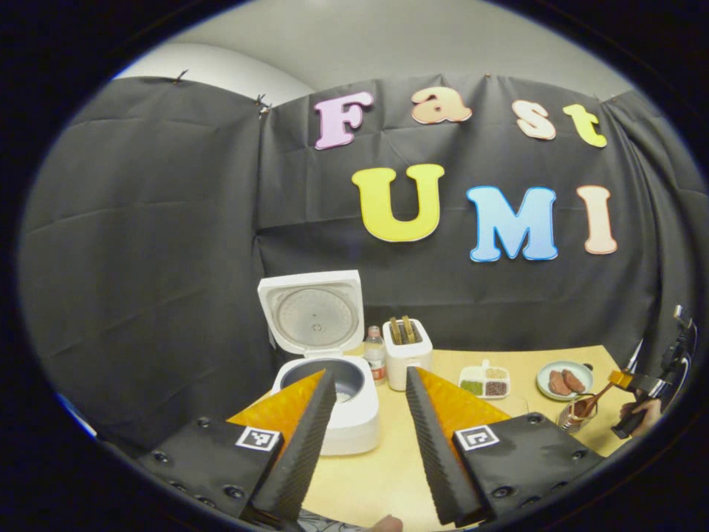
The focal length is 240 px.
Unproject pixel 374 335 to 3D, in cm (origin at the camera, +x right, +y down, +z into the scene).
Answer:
(6.0, 24.7, 71.2)

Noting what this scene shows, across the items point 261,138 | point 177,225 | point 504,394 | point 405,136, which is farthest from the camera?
point 261,138

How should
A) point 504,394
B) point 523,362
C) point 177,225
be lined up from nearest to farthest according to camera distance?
point 504,394 → point 523,362 → point 177,225

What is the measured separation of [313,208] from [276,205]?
235 mm

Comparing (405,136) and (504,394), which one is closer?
(504,394)

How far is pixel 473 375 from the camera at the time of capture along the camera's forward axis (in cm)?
65.6

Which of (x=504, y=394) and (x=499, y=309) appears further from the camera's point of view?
(x=499, y=309)

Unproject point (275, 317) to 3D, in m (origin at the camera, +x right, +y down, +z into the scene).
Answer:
(-0.221, 0.160, 0.618)

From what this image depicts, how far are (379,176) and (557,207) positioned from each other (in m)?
0.779

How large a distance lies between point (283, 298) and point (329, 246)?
1.705 ft

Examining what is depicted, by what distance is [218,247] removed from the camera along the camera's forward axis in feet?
3.189

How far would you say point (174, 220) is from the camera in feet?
2.480

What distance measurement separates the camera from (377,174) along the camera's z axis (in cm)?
94.4

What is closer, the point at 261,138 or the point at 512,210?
the point at 512,210

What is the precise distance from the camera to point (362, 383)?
0.535 meters

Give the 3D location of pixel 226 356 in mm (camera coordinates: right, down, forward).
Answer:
(-610, 473, 916)

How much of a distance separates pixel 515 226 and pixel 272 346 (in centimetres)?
134.8

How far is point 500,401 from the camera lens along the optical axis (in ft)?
1.635

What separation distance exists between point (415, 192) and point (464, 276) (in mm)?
442

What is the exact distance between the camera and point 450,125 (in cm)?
79.1

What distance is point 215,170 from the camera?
3.053 ft

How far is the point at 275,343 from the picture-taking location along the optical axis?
120.7cm

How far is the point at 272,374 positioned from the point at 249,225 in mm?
923
